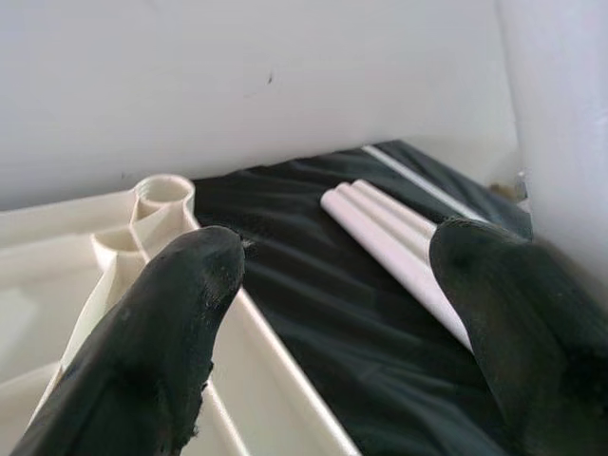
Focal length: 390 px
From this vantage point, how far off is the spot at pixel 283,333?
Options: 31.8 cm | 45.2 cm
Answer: 31.8 cm
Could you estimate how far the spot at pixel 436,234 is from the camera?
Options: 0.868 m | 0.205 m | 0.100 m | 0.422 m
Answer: 0.100 m
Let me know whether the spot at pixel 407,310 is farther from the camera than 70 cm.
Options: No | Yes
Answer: No
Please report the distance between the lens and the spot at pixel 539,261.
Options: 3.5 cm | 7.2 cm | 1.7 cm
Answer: 7.2 cm
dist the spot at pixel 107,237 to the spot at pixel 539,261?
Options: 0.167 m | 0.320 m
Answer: 0.320 m
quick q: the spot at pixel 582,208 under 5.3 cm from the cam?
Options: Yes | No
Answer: No
